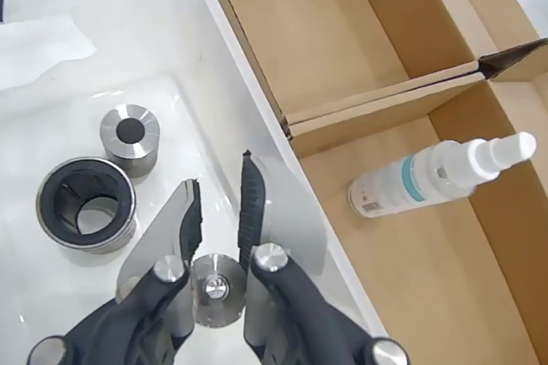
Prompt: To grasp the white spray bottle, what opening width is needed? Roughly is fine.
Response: 4 cm

